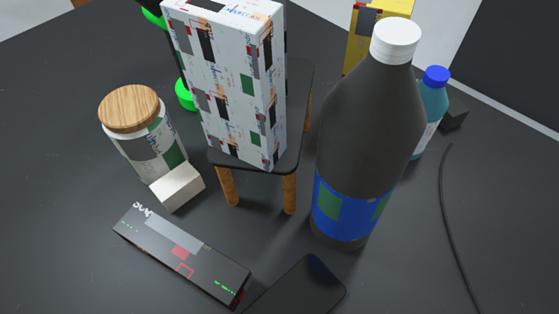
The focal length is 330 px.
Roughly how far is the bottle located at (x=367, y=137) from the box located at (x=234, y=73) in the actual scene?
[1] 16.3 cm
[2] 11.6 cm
[2]
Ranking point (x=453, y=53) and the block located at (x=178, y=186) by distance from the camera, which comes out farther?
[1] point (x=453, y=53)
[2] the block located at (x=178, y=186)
[1]
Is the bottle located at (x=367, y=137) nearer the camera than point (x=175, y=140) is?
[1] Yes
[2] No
[1]
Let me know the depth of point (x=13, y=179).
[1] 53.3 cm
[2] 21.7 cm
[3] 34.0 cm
[1]
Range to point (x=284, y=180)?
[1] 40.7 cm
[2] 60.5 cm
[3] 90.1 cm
[1]
